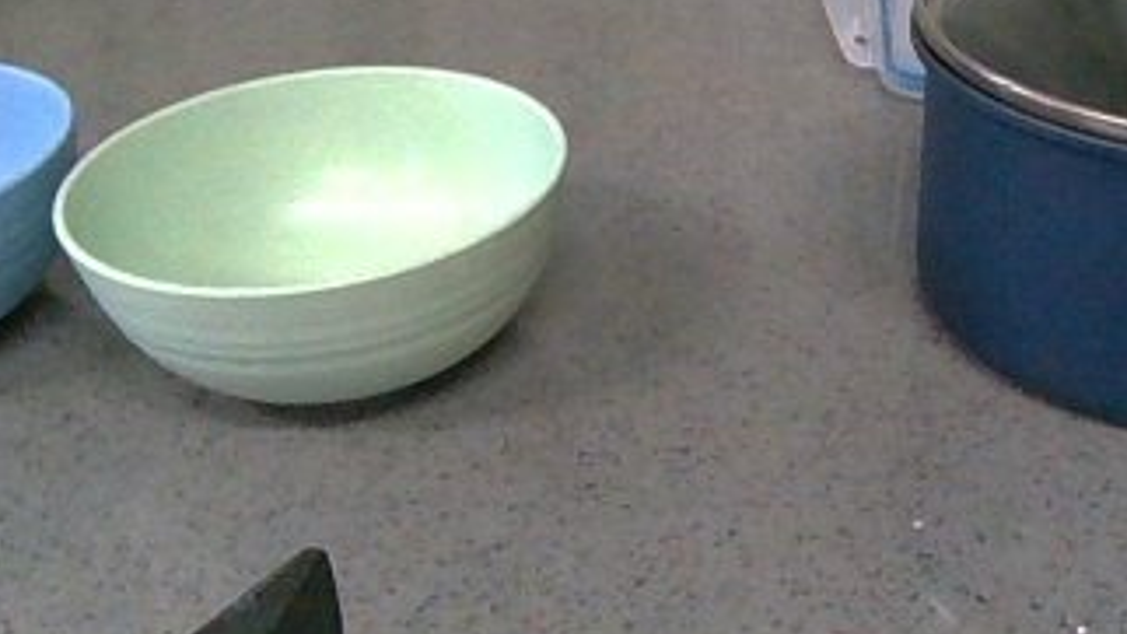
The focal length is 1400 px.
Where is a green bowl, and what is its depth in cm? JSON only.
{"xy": [306, 239], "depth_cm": 42.2}
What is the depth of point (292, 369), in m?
0.34
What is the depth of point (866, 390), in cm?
37.8
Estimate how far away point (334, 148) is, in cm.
42.8
